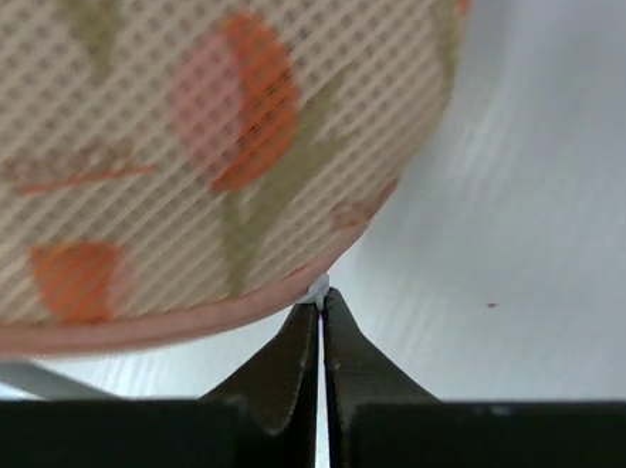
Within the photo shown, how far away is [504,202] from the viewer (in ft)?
0.546

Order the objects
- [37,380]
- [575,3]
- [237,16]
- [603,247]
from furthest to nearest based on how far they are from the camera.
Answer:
[37,380], [603,247], [575,3], [237,16]

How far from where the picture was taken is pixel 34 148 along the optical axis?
9.3cm

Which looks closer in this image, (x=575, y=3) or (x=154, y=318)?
(x=154, y=318)

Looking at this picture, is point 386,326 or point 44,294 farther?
point 386,326

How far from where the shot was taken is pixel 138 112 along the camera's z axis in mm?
95

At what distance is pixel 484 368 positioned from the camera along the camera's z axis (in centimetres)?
18.6

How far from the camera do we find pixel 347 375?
9.0 cm

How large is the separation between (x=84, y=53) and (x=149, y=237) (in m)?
0.035

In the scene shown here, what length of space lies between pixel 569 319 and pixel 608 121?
64 mm

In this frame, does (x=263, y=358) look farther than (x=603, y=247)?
No

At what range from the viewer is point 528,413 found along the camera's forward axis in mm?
34

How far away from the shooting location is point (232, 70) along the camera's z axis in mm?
98

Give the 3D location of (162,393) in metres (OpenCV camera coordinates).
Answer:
(-0.056, 0.060, 0.209)

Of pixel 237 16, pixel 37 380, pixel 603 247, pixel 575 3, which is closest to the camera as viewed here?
pixel 237 16

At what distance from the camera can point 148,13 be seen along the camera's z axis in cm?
9.0

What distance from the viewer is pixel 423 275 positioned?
178 millimetres

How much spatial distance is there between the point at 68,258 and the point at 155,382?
117mm

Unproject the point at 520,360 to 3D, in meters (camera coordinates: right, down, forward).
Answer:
(0.069, 0.042, 0.183)

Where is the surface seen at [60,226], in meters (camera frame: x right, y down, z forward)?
(-0.045, -0.001, 0.100)

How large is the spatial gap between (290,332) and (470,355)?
0.310ft

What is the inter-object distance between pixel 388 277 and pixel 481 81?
0.067 m

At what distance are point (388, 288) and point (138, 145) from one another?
0.106 metres
